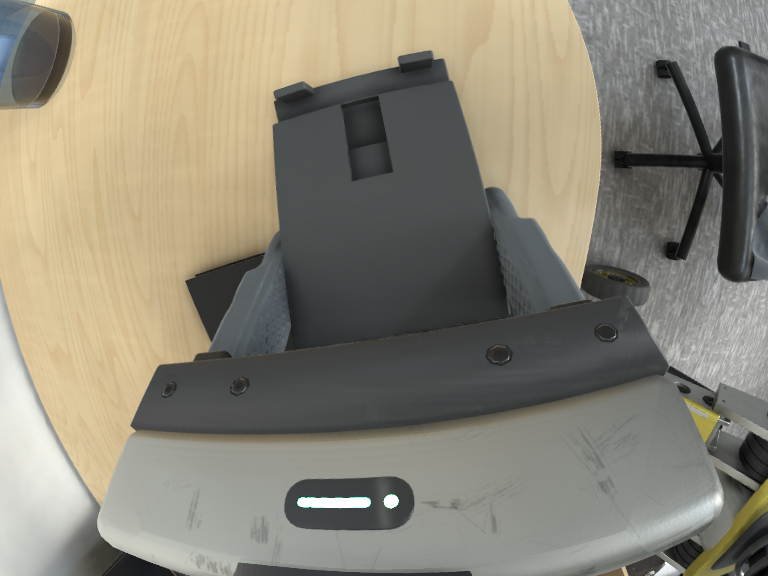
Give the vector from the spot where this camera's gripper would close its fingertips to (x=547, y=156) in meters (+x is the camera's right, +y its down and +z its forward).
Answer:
(0.092, -0.050, 0.032)

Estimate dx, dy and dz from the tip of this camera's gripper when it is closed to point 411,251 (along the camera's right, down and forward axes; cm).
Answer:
(0.7, 1.4, -2.8)

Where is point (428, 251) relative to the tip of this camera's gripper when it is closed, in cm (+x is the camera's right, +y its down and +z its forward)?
(1.3, 1.4, -2.9)

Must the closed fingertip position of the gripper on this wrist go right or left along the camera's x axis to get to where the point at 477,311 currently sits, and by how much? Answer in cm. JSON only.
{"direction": "right", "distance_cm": 2.9}

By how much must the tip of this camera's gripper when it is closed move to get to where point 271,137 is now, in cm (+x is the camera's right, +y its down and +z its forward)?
(-6.9, -6.3, 4.2)

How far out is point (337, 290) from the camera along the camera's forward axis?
126 millimetres

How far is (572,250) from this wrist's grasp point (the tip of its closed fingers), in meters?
0.124

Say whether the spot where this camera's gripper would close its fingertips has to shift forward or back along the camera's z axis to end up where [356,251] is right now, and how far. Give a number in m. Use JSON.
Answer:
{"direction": "back", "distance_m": 0.024}

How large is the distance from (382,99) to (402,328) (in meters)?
0.090

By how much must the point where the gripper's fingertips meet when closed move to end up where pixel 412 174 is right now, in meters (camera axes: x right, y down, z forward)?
(0.008, -0.015, -0.025)

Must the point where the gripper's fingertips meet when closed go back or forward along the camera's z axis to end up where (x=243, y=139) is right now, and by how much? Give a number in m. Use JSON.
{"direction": "forward", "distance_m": 0.044}

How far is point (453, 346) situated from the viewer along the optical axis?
6.3 cm

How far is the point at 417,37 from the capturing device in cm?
16.6

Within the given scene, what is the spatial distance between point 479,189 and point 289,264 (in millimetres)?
74

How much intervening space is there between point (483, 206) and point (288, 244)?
7.2 cm

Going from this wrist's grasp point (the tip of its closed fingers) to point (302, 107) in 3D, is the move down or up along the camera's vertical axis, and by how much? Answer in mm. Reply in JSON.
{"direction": "up", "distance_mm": 53}

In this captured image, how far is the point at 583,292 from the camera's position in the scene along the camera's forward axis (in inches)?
37.96

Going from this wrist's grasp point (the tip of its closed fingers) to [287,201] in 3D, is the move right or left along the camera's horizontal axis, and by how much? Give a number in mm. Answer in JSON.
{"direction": "left", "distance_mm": 39}

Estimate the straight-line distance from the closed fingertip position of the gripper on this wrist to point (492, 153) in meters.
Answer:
0.084

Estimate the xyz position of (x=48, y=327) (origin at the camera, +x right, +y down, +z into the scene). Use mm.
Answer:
(-368, 43, 269)
